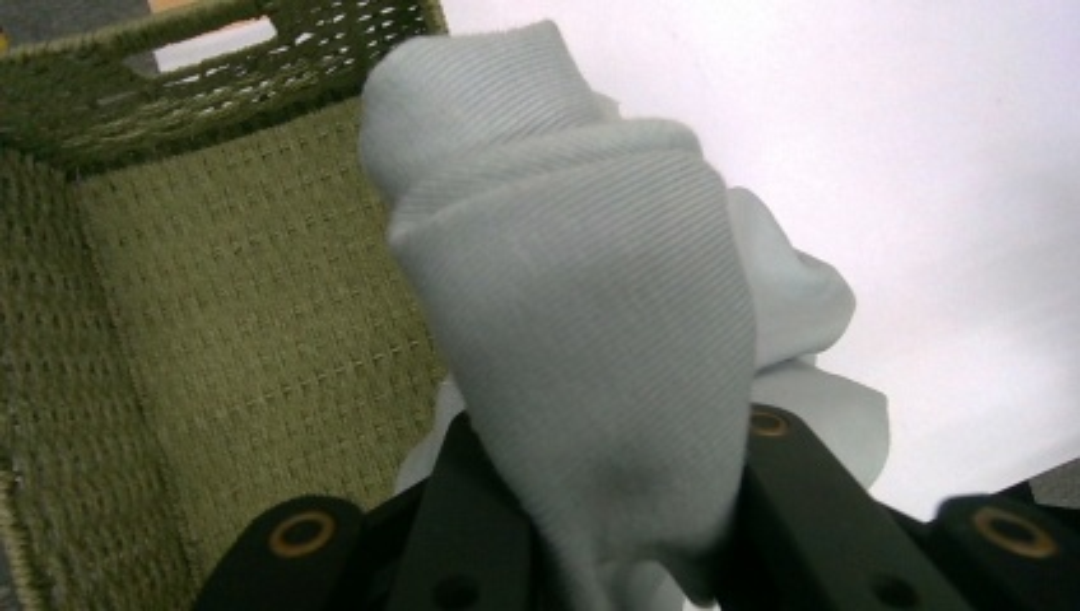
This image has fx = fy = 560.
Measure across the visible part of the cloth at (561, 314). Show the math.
True span ≈ 6.4 cm
Edges: (361, 134), (738, 473)
Span in pixels = √((738 − 361)² + (473 − 134)²) = 507 px
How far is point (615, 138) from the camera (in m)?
0.063
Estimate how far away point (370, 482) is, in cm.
36.4
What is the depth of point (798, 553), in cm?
5.5
